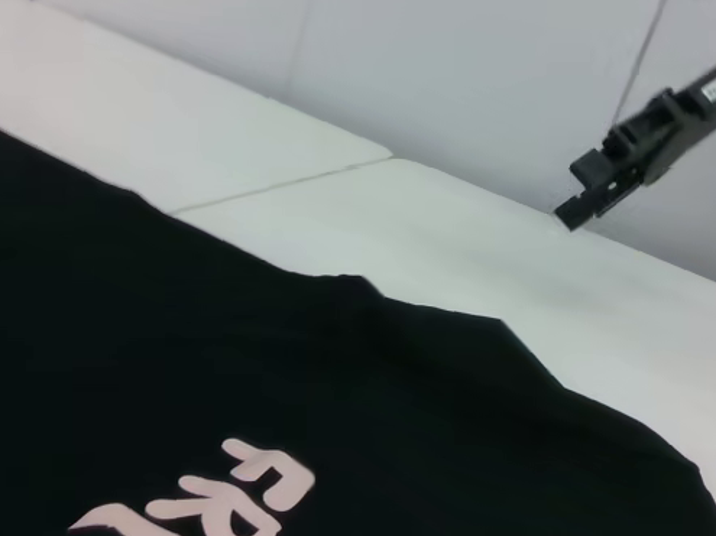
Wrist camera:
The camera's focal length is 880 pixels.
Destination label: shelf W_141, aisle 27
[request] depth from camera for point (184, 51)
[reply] roughly 100.5cm
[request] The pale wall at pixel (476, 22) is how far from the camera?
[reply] roughly 85.9cm
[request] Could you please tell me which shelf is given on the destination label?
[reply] The label gives shelf W_141.
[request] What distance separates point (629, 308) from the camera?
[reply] roughly 68.6cm
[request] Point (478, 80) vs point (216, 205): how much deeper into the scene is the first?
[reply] roughly 23.2cm
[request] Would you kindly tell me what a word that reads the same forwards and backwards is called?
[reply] It is called a palindrome.
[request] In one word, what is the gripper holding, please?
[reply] Nothing
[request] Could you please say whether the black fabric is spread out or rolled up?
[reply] Spread out, slightly rumpled.
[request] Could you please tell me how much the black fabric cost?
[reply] Sorry, the photo can't show that.
